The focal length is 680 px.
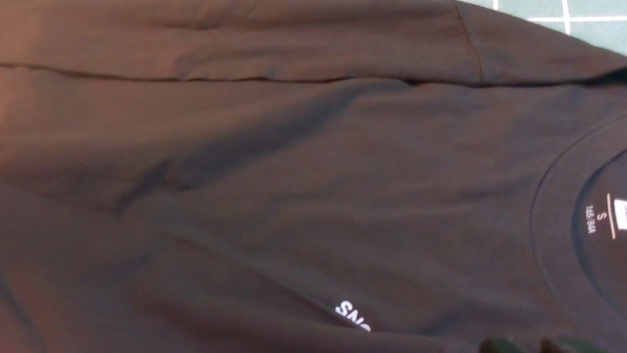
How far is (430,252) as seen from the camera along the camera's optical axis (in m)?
0.30

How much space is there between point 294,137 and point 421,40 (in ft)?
0.28

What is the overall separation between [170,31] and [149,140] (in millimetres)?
81

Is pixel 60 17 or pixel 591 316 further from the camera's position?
pixel 60 17

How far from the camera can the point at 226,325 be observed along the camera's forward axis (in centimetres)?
28.3

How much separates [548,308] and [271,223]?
123 mm

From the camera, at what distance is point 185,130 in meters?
0.34

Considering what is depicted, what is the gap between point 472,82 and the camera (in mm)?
348

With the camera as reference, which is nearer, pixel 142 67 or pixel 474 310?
pixel 474 310

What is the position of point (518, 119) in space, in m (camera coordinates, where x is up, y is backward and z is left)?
(0.027, -0.335, -0.098)

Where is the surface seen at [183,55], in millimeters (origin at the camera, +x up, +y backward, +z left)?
(66, -376, 71)

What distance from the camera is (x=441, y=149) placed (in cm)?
32.9

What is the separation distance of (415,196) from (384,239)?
0.088ft

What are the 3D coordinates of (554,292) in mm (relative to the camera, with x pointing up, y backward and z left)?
(-47, -281, -97)

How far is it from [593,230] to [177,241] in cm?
18.1

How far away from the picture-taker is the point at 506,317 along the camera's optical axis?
0.908 ft

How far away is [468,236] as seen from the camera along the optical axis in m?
0.30

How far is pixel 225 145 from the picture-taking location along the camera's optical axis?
0.33 m

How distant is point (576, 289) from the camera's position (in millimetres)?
281

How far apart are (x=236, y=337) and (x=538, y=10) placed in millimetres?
239
